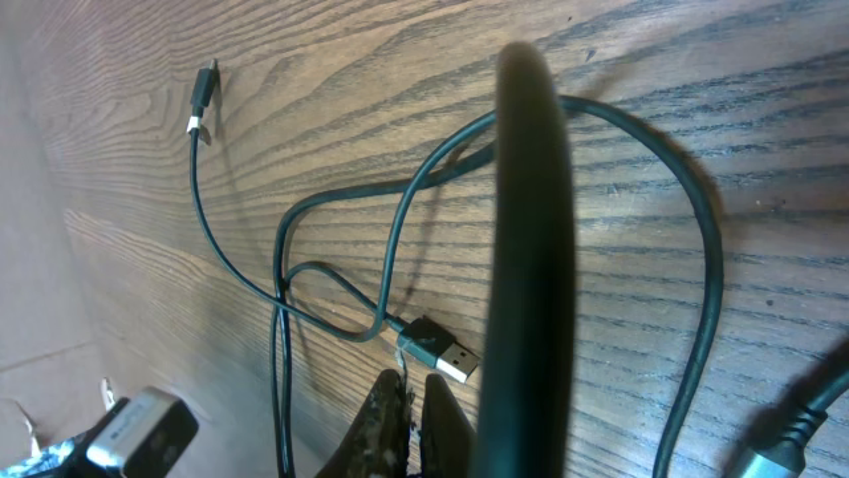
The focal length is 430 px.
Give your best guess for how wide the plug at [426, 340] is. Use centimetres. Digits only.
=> 1.5
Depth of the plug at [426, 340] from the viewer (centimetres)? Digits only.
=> 16.7
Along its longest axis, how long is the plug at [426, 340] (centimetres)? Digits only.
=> 3.2
